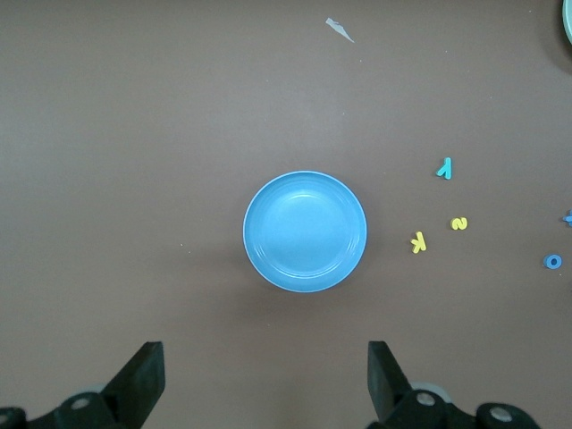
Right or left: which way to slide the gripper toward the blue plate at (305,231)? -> right
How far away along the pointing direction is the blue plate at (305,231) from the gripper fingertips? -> 409 mm
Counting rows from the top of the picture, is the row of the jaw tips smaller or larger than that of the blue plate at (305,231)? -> larger
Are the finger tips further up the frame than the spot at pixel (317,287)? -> no
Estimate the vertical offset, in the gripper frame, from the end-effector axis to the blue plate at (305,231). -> up: 4 mm
